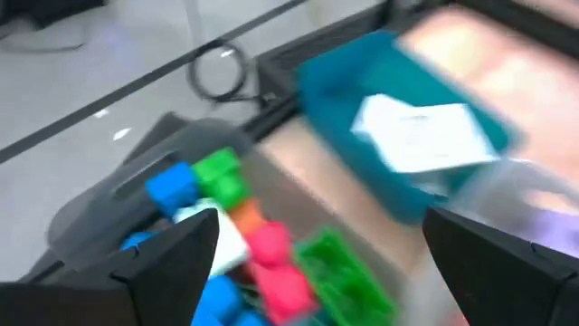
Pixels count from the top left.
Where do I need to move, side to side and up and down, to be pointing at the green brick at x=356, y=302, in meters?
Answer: right by 0.028 meters and down by 0.080 meters
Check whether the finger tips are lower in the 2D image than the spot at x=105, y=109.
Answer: yes
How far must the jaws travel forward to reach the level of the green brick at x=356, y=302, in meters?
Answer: 0.038 meters
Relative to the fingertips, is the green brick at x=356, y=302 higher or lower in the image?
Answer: lower
